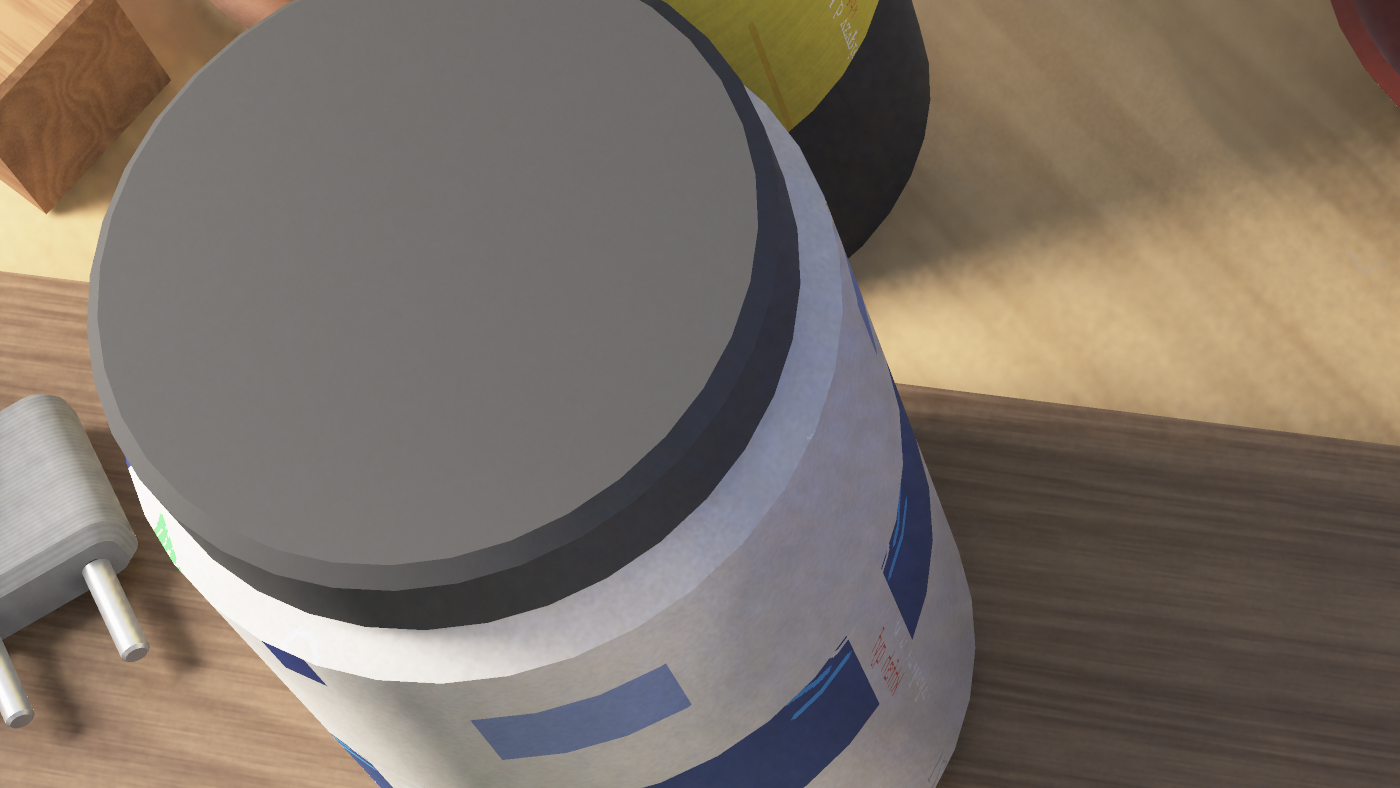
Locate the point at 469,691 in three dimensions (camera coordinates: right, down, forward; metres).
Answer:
(-0.025, 0.032, 0.357)

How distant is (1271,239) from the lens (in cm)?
47.8

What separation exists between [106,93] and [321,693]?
0.577 feet

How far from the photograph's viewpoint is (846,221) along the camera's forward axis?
484mm

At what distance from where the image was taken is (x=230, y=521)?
0.345 m

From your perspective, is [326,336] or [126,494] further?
[126,494]

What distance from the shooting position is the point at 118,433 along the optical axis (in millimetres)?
354

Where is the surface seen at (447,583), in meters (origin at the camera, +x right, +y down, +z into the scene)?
(-0.026, 0.019, 0.339)

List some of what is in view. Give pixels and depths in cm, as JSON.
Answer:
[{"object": "jar", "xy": [528, 406], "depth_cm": 34.3}]

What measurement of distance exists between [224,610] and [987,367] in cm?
15.1

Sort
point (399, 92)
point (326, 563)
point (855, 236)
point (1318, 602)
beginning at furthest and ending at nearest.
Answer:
1. point (855, 236)
2. point (1318, 602)
3. point (399, 92)
4. point (326, 563)

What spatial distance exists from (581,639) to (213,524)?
40mm

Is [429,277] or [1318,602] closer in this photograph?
[429,277]

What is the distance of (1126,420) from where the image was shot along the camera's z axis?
0.469 m

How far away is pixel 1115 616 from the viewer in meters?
0.457

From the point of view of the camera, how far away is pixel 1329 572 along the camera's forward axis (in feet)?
1.486

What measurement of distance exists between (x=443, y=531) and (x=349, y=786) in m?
0.140

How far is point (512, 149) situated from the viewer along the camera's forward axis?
0.357 m
